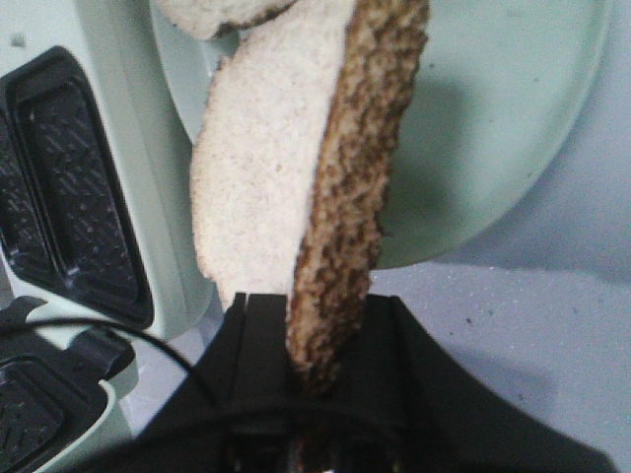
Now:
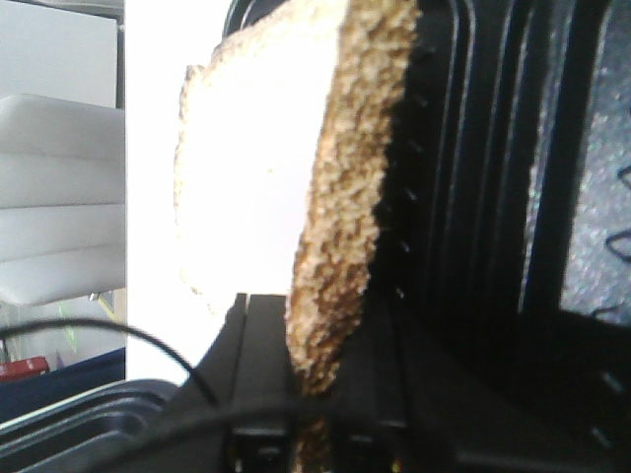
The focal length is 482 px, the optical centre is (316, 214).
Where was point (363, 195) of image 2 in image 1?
moved
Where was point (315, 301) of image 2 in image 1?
moved
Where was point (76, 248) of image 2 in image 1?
out of view
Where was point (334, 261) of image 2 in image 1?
moved
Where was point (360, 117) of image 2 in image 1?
moved
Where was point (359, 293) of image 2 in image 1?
on the gripper
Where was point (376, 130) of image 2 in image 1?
moved
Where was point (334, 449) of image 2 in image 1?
on the gripper
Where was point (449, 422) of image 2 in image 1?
on the gripper
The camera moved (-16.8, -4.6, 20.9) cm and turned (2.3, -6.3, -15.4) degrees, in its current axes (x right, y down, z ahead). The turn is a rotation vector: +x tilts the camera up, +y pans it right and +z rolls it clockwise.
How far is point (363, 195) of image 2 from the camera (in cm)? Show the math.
In image 1: it moved, so can't triangulate
Depth ≈ 8.6 cm
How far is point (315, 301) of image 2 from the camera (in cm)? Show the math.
In image 1: it moved, so can't triangulate
Depth ≈ 8.9 cm
